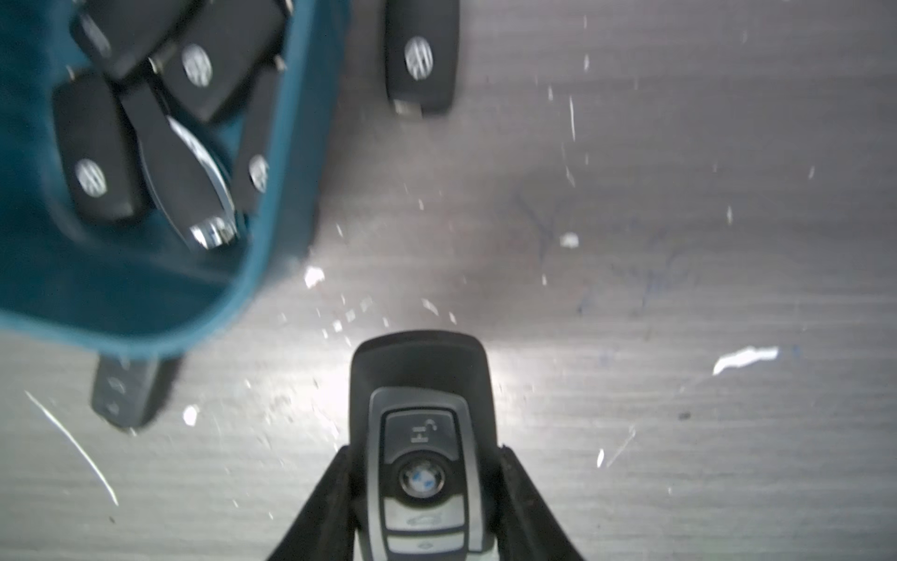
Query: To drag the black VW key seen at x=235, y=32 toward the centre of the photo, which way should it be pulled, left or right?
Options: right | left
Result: right
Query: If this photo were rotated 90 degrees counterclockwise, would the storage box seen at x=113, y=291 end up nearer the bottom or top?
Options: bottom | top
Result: bottom
